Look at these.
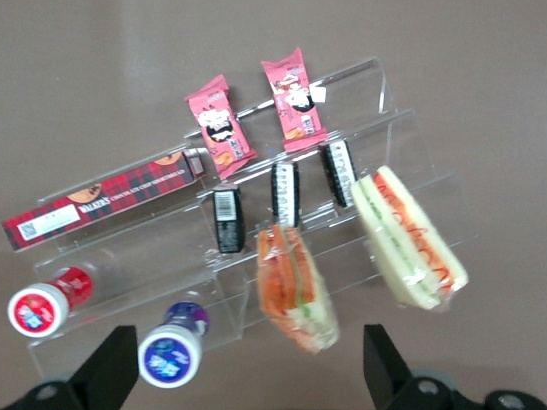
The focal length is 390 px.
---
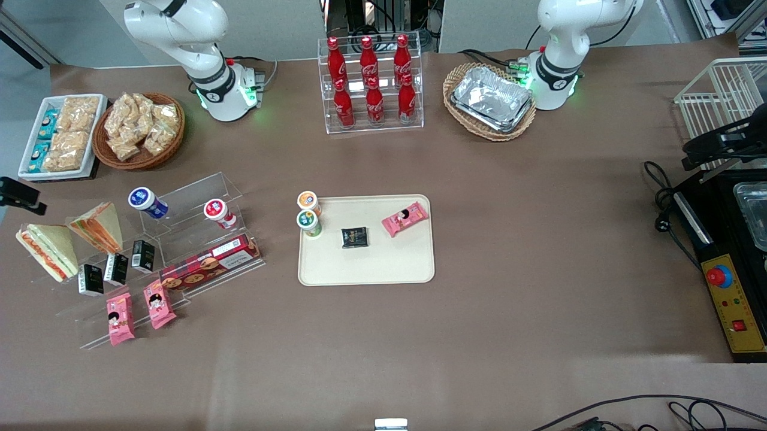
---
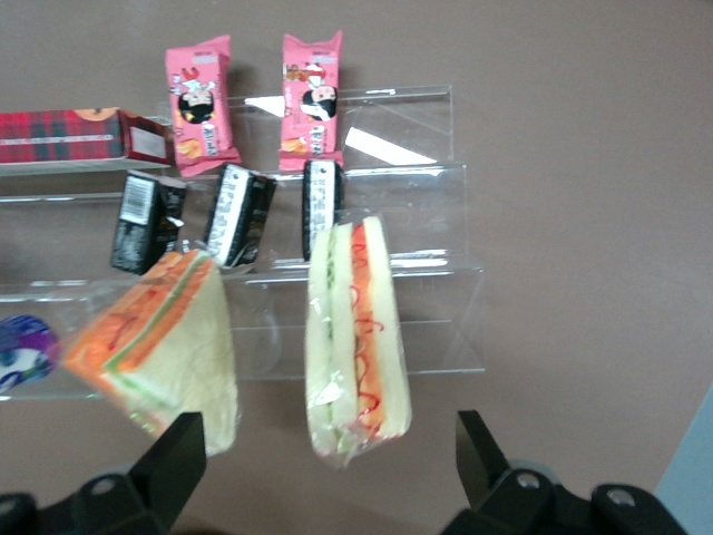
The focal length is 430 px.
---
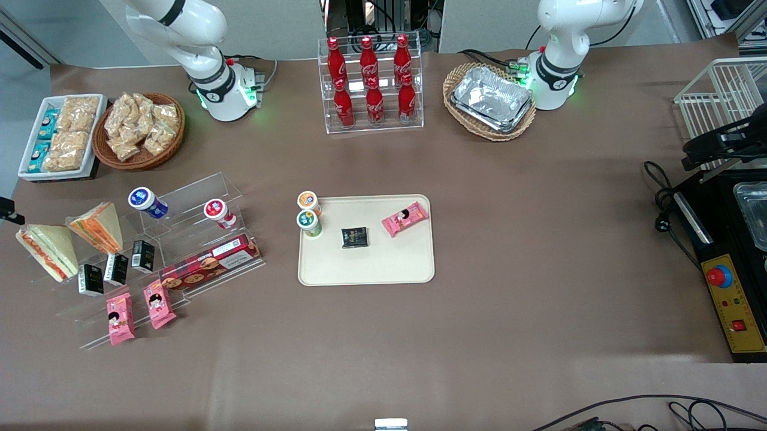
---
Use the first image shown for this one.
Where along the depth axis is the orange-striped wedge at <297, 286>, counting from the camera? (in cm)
~33.6 cm

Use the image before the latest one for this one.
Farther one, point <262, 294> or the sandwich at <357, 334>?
point <262, 294>

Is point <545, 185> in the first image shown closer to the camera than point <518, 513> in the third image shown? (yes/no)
no

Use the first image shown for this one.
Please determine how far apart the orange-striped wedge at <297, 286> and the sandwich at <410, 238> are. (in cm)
~11.4 cm

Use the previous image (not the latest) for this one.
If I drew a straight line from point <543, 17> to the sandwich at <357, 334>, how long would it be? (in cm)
~38.7 cm

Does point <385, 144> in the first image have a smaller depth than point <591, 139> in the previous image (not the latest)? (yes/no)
no

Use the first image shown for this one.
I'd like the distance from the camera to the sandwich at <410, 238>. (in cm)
~35.3 cm

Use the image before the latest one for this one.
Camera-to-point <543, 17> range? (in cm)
~42.2 cm

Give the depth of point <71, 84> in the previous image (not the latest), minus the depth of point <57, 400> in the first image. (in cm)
35.2 cm

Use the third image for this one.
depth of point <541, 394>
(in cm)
~45.7 cm

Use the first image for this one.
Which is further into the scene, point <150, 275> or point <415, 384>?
point <150, 275>

